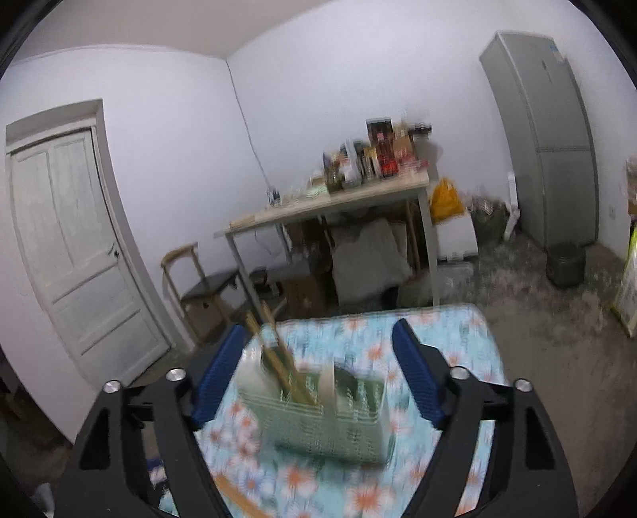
(1) How far back from the lens is the basket near (318,413)? (Unit: meters) Round it.
Solution: 0.2
(2) Which is the closer of the two, the point at (450,155) or the point at (269,173)?
Solution: point at (450,155)
(3) Between the point at (234,92) and the point at (279,370), what's closest to the camera?
Solution: point at (279,370)
(4) The point at (476,151) further away than the point at (270,220)? Reply YES or NO.
Solution: YES
(5) How much distance separates the camera from the point at (171,320)? (Unit: meters) Round it.
Solution: 1.5
(6) What's the spatial distance between the point at (270,220) and the point at (279,370)? (Unit: meters) Round it.
Solution: 1.0
